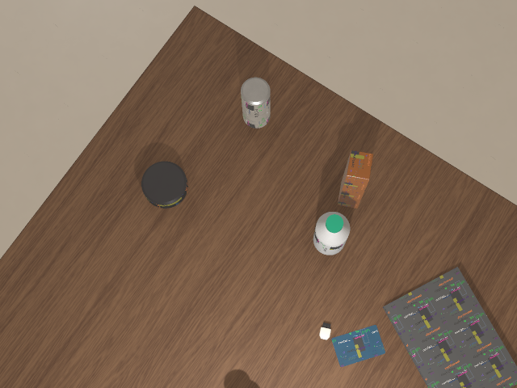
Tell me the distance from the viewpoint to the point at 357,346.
That's 150 centimetres.
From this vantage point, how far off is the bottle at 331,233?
Close to 143 centimetres.
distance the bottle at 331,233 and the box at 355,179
My estimate is 11 centimetres.
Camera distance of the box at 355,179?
Maybe 138 centimetres.
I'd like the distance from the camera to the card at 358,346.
It's 150 centimetres away.
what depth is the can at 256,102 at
Around 148 centimetres.
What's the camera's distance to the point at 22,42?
About 237 centimetres.
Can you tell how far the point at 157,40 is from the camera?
About 237 centimetres from the camera.
